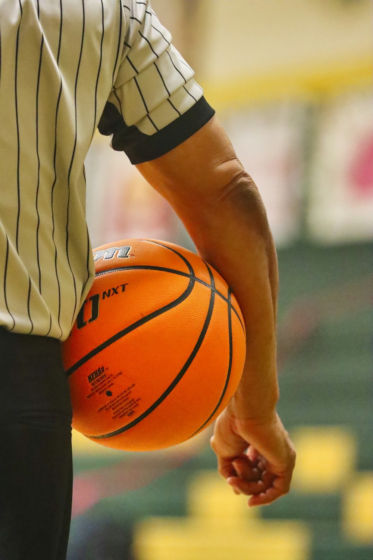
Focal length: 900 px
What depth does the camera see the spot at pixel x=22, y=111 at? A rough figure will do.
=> 0.86 m
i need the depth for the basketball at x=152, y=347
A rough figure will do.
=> 0.99 m
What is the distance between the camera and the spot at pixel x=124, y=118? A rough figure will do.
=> 0.95 m
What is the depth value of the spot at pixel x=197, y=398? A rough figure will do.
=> 1.01 m
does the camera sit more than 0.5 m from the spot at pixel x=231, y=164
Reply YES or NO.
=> YES
